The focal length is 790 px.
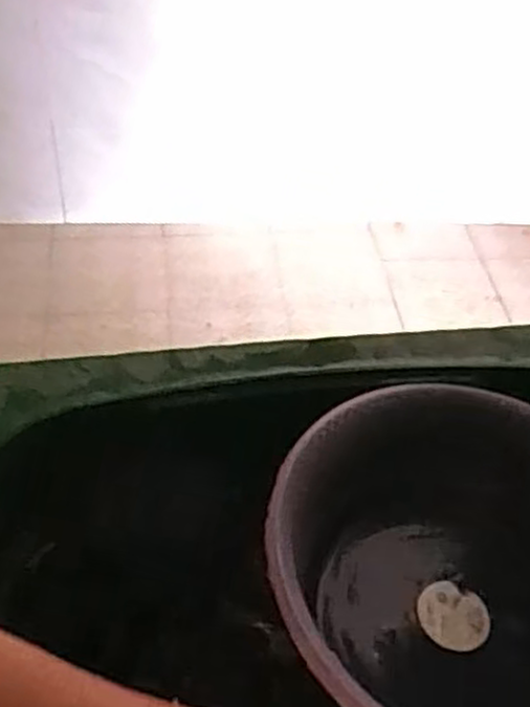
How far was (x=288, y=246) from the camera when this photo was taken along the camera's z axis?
90.94 inches

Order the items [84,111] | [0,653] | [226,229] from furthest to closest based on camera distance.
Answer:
[226,229] > [84,111] > [0,653]

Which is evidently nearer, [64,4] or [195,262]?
[64,4]

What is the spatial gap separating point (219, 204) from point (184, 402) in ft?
6.077

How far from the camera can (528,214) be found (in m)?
2.362

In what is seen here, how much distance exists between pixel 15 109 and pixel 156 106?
0.369 metres

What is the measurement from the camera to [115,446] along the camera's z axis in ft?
1.735

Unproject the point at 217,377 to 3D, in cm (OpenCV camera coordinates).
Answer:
(-3.2, 1.7, 54.9)

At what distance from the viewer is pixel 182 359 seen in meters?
0.572

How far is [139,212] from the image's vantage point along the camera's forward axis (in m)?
2.286

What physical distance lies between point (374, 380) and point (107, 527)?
20.5 cm

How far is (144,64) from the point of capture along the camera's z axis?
1.996 meters

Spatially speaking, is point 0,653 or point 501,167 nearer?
point 0,653

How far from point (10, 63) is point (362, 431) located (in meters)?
1.814

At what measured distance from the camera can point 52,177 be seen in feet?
7.245

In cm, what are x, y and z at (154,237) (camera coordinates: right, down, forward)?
(-31.6, -33.5, 229.5)

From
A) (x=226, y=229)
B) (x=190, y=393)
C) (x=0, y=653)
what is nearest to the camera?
(x=0, y=653)

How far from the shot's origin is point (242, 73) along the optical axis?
2.110m

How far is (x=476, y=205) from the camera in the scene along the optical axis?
244.4cm

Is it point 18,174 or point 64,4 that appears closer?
point 64,4

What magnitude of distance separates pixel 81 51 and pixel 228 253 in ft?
2.176

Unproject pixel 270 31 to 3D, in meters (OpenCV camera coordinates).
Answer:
(0.017, -0.838, 2.058)

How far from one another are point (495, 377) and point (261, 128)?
1.867 meters
